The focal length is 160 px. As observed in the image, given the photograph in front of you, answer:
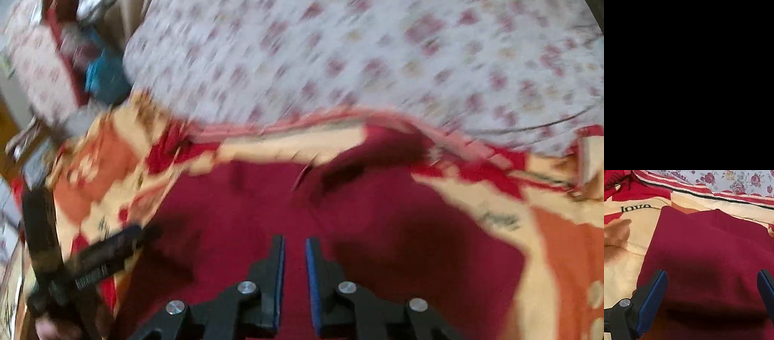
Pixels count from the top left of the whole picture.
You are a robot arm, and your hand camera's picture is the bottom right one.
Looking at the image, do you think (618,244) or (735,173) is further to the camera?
(735,173)

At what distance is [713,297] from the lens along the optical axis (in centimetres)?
14.3

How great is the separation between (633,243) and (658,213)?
8.8 cm

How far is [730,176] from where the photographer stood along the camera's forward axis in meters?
0.312

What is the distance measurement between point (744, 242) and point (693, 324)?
14.6cm

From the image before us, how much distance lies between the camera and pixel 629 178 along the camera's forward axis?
0.978 feet

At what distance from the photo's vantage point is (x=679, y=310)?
0.131 meters

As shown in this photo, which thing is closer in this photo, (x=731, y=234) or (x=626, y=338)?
(x=626, y=338)

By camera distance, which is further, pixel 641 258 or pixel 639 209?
pixel 639 209

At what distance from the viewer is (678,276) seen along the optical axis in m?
0.154

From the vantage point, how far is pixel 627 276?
161 mm

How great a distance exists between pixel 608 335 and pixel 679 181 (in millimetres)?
328

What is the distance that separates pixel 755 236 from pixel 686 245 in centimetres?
13.7

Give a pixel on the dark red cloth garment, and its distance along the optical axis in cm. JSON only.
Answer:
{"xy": [712, 253], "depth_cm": 18.4}

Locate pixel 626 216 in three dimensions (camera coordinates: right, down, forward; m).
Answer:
(-0.101, -0.057, 0.227)

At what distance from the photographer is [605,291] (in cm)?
14.1

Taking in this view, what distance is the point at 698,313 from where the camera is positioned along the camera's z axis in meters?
0.132

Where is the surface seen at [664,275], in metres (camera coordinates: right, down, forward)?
(-0.018, 0.015, 0.112)
